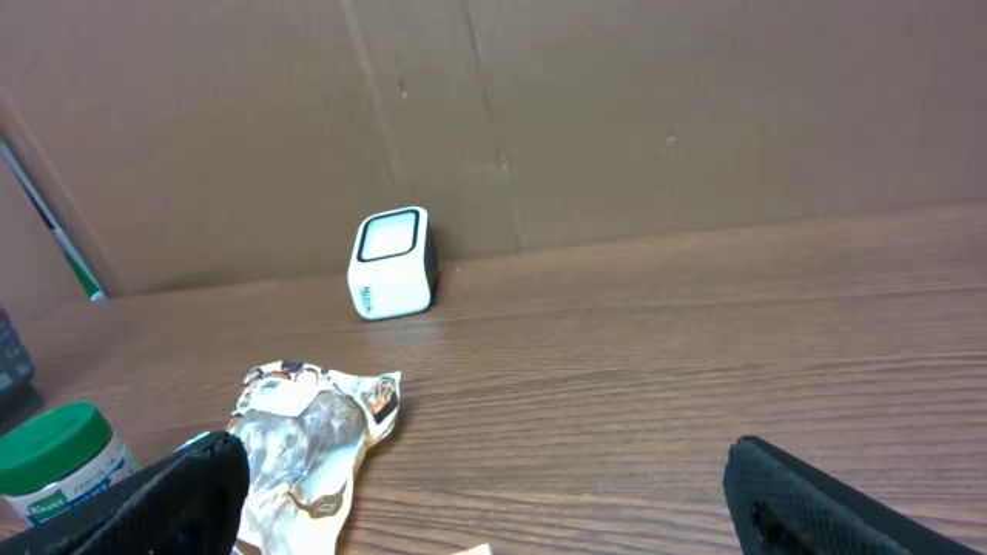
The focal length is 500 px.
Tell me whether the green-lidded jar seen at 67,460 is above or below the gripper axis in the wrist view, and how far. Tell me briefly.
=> Should be 0.177 m down.
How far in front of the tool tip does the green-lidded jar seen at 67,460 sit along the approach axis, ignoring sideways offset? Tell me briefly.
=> About 0.174 m.
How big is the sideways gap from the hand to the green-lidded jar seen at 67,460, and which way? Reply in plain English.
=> 0.281 m to the left to line up with the green-lidded jar seen at 67,460.
